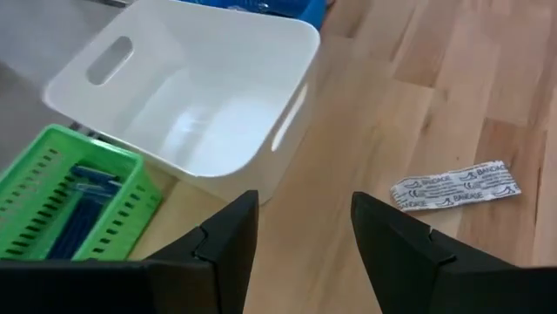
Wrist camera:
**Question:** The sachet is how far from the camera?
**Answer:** 21.1 centimeters.

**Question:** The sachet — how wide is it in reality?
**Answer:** 2.8 centimeters.

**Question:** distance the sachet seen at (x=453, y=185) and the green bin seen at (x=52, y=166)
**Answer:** 33.1 centimeters.

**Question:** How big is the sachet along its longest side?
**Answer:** 8.7 centimeters.

